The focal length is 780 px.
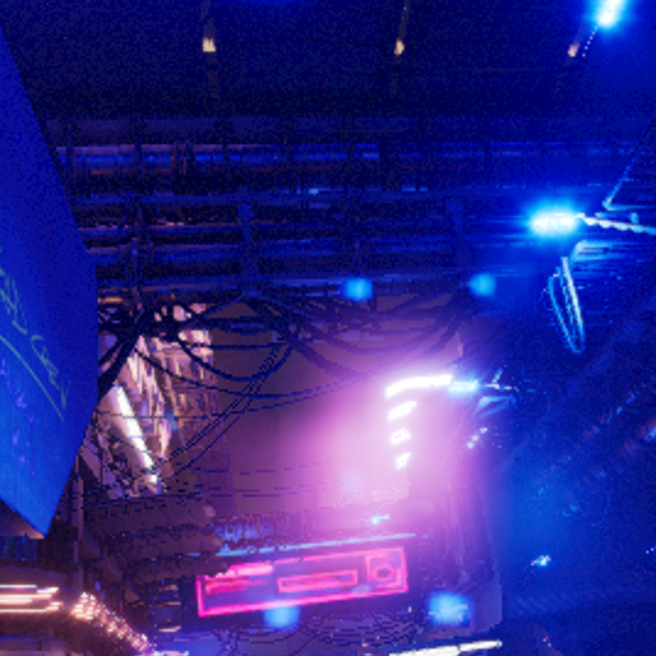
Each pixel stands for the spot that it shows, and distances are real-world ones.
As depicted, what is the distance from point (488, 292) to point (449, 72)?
18.0ft

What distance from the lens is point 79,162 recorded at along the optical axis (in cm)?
1938

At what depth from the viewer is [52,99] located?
1956cm

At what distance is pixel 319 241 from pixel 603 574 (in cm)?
1641

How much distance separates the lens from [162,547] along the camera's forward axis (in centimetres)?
3316

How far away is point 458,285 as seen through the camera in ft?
60.8

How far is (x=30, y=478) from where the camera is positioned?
9988 mm

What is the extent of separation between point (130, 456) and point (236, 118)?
62.3 feet

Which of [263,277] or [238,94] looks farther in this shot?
[238,94]

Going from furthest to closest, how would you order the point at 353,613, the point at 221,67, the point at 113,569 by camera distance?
1. the point at 353,613
2. the point at 113,569
3. the point at 221,67

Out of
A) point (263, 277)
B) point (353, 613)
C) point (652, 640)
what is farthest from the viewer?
point (353, 613)

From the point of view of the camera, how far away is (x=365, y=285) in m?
18.8

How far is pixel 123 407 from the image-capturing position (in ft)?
103

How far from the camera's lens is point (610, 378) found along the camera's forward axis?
1985 cm

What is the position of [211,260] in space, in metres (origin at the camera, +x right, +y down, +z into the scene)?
(-2.55, -1.41, 18.45)

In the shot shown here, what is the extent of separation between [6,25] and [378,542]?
3837 centimetres

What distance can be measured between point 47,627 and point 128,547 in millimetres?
9238

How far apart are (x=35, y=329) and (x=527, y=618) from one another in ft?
70.9

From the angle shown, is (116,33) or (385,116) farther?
(385,116)

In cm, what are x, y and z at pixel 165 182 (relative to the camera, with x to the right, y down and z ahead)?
(-374, -330, 1954)

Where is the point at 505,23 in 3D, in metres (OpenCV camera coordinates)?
(4.19, -6.90, 18.82)

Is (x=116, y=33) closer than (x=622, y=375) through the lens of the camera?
Yes

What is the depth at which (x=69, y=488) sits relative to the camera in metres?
25.6
